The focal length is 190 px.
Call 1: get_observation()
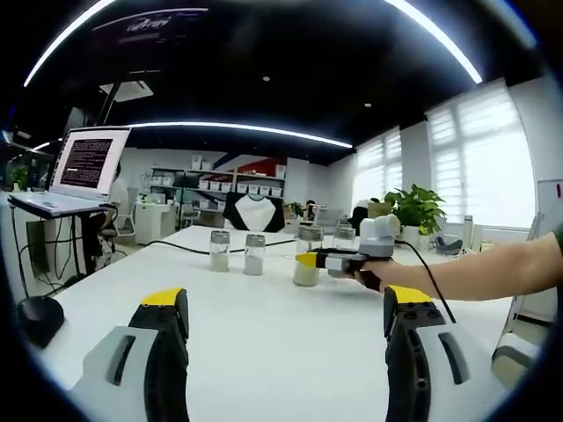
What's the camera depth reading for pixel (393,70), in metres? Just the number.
1.532
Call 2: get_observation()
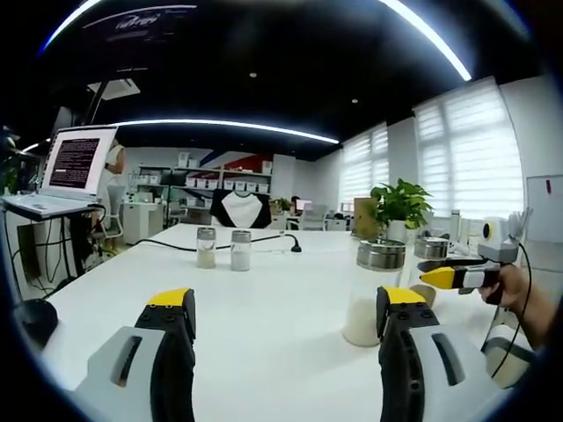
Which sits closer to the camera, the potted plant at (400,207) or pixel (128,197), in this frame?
potted plant at (400,207)
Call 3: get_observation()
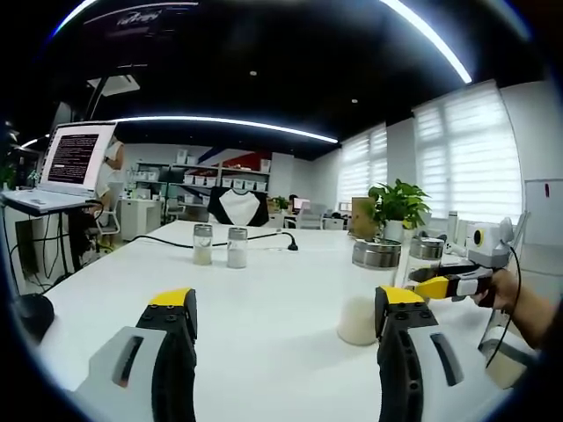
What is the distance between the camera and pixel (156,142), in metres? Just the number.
4.123
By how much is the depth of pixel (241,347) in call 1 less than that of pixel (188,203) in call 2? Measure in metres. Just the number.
4.495
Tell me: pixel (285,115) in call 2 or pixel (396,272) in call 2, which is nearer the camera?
pixel (396,272) in call 2
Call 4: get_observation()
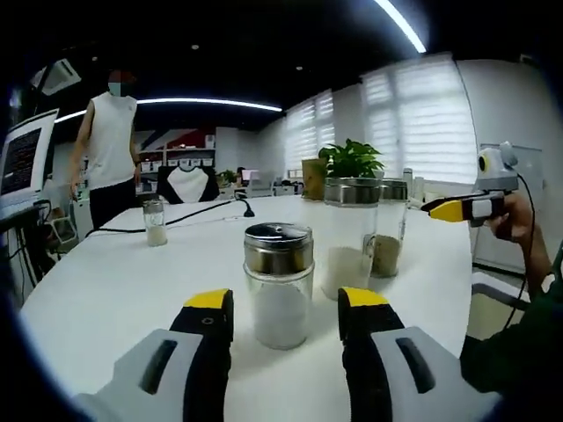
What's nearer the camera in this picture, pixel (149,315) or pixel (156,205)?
pixel (149,315)
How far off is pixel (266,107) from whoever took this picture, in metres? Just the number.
3.647
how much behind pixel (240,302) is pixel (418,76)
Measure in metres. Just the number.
1.367
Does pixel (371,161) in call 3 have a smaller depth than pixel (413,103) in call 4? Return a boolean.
False
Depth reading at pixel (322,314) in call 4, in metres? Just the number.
0.149
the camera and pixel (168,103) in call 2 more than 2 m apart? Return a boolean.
True
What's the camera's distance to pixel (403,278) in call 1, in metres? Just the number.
0.249
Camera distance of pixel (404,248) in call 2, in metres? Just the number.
0.160
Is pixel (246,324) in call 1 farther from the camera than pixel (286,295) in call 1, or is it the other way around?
pixel (286,295) in call 1
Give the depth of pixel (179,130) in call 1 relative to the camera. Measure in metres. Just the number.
3.825
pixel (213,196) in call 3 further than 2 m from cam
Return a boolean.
False
